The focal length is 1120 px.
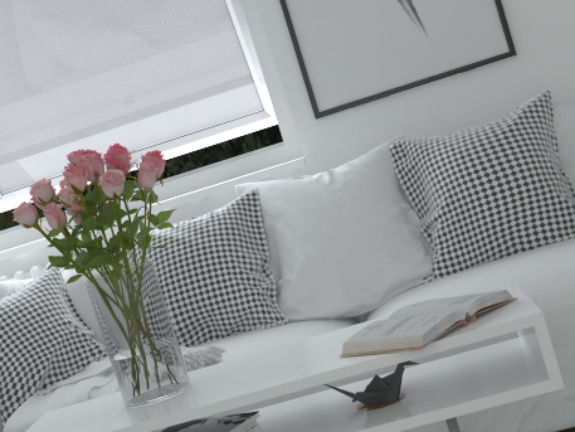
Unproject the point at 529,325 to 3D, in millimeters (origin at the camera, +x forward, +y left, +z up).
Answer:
(2260, -478, -219)

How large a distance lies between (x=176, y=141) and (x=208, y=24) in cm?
52

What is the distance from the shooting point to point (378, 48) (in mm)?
3972

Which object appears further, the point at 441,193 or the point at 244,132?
the point at 244,132

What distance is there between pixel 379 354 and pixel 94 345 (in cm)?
145

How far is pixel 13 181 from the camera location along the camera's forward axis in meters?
4.62

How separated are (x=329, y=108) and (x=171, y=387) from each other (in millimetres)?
1732

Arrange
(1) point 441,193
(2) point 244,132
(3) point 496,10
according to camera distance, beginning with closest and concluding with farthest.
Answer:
1. (1) point 441,193
2. (3) point 496,10
3. (2) point 244,132

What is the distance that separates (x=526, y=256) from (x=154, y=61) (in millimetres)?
1791

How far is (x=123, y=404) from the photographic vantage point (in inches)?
102

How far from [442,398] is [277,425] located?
404 millimetres

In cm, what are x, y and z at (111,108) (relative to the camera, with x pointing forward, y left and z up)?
(448, 71, 43)

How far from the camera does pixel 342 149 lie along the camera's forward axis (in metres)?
4.02

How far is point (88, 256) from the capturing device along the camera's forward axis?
97.3 inches

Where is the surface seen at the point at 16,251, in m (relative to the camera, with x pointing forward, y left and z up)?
(4.05, 1.00, -0.13)

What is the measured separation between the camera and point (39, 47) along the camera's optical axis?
4.30 m

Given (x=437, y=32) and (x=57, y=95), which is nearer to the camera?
(x=437, y=32)

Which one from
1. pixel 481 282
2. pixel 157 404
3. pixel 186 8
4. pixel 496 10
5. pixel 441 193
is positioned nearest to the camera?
pixel 157 404

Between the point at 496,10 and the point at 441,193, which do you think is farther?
the point at 496,10

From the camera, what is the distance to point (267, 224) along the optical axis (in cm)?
366

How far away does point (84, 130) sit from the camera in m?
4.52

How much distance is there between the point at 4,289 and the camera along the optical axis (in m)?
3.58

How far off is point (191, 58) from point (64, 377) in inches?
59.3
